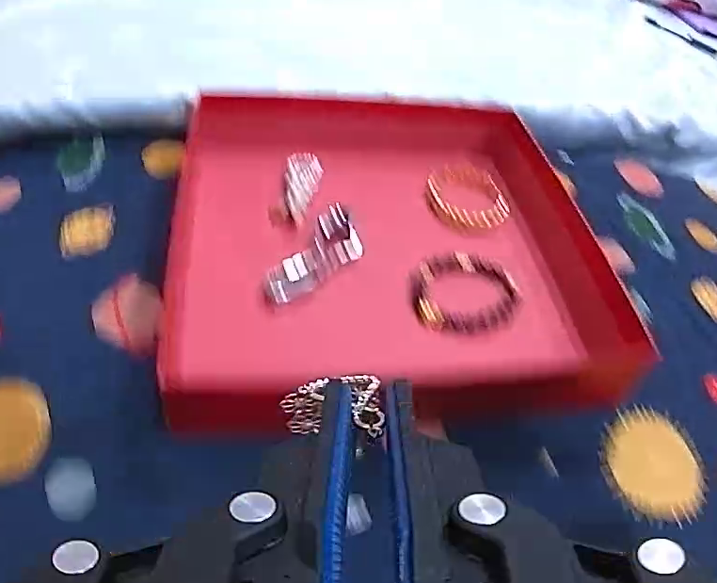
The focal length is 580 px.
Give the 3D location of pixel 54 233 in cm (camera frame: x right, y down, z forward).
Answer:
(-19.6, -3.4, 33.5)

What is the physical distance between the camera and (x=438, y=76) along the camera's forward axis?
0.469 m

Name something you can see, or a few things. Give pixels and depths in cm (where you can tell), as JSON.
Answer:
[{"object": "dark blue planet-print cloth", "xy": [39, 312], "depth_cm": 29.3}, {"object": "dark beaded bracelet", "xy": [467, 293]}, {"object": "thin chain bracelet", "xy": [310, 394]}, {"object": "red tray", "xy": [367, 331], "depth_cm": 32.1}, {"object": "gold bangle", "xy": [467, 197]}, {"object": "silver watch", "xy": [306, 270], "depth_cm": 33.4}]

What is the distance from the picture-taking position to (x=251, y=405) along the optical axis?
0.242 m

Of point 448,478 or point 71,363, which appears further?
point 71,363

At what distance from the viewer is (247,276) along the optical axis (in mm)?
334

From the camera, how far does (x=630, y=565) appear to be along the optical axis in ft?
0.216

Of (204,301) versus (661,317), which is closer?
(204,301)

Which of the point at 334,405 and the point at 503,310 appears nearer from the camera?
the point at 334,405

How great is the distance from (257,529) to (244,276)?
0.266m

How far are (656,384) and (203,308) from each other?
0.892ft

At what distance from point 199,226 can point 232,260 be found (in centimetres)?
3.7

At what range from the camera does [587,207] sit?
0.436 metres

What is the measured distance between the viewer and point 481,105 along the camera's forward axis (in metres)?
0.420

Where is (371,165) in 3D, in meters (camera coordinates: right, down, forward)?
(0.009, -0.093, 0.423)

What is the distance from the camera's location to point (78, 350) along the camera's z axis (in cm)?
28.1

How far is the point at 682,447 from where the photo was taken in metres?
0.290

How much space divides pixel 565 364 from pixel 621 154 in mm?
355
